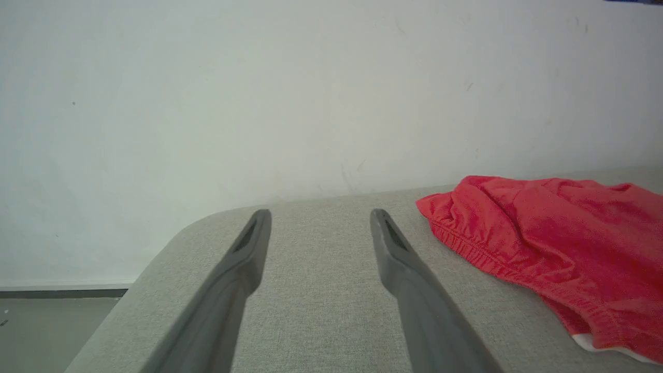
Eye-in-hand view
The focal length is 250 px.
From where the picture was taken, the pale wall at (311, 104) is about 0.471 meters away.
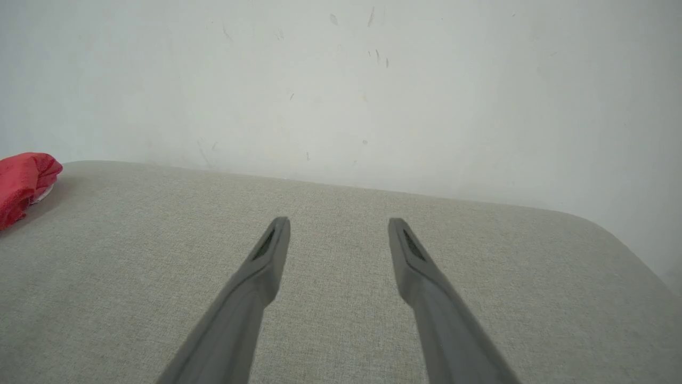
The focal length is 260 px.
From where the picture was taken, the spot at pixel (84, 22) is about 0.504 meters away.
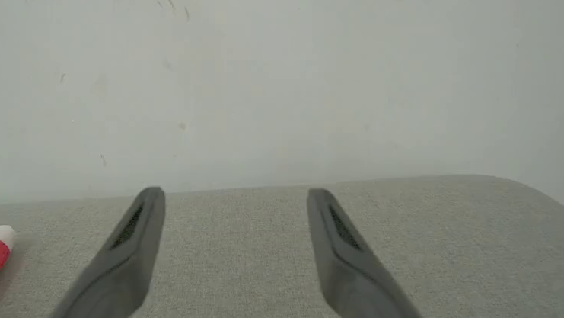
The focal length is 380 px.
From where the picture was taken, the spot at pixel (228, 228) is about 0.363 meters away.
